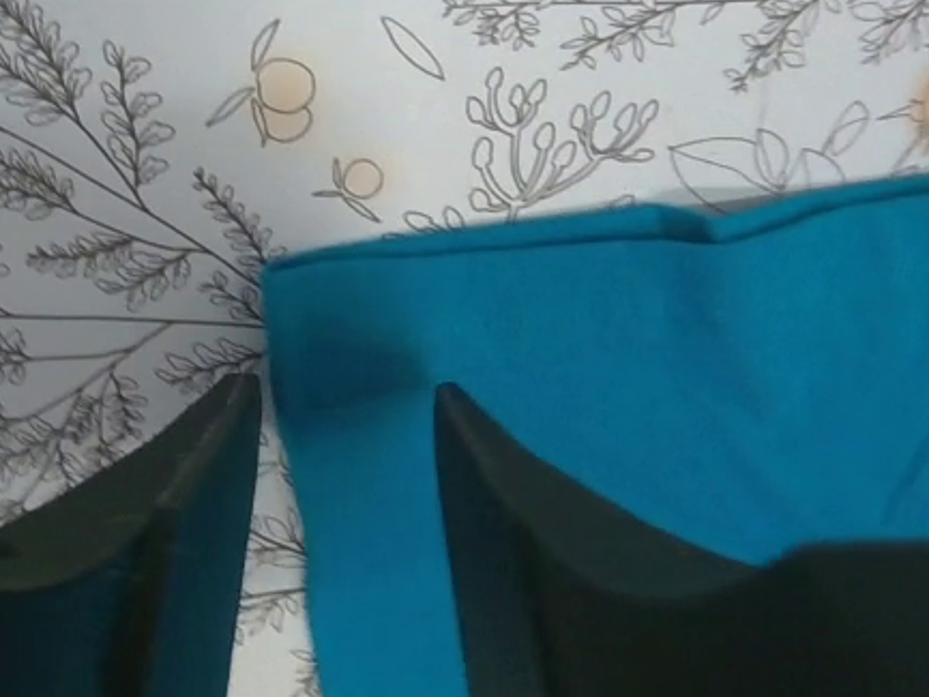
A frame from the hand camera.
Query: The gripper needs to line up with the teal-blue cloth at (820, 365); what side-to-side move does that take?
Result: 98 mm right.
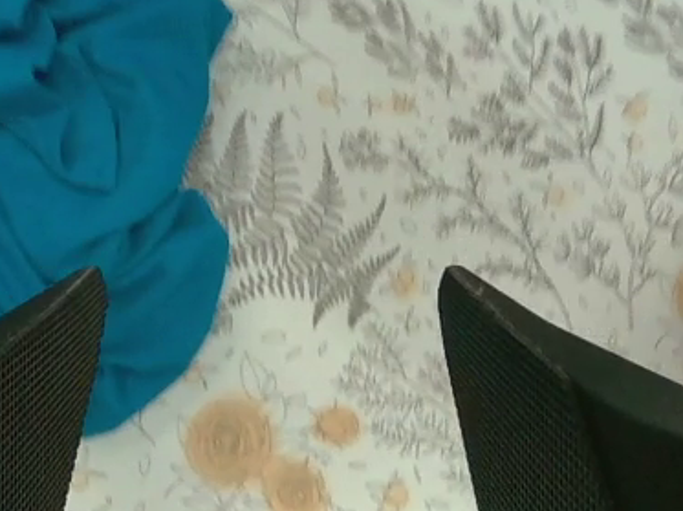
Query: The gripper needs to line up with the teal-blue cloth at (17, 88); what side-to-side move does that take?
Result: 120 mm left.
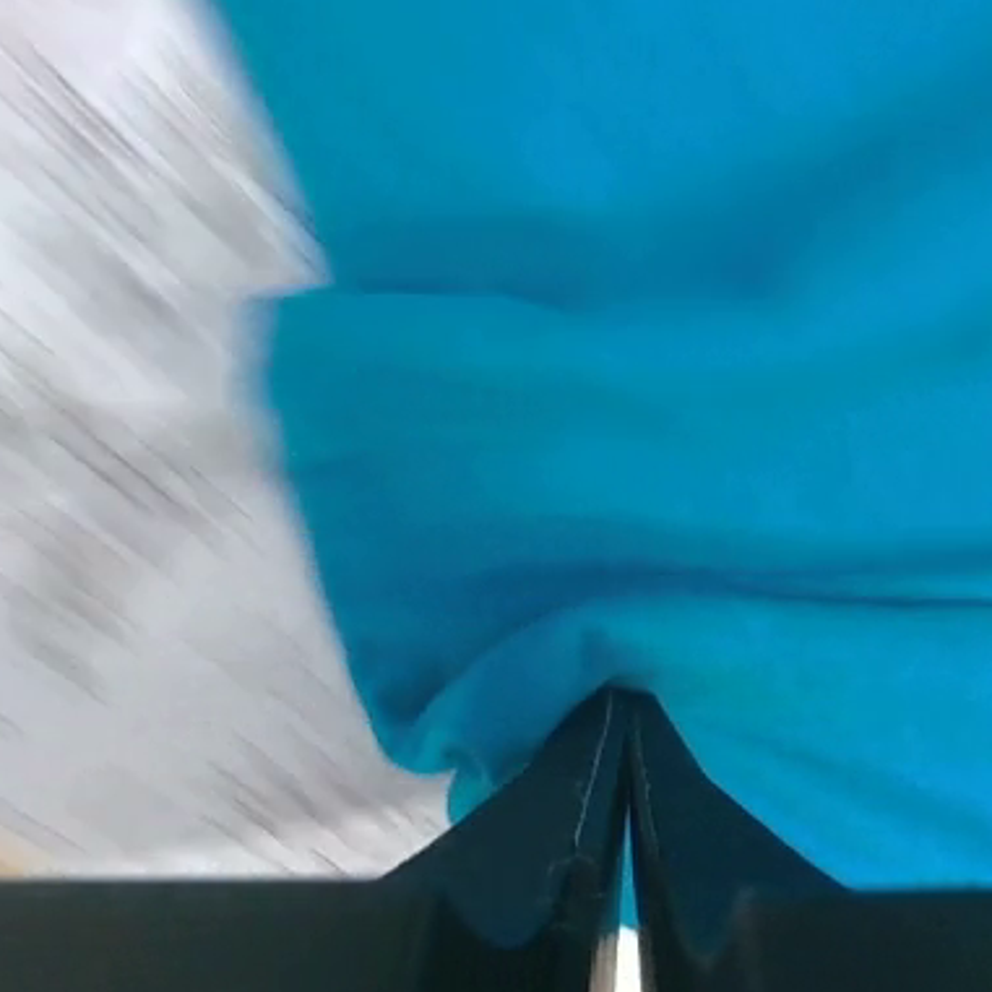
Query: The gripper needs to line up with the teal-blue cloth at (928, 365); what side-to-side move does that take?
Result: 40 mm right.
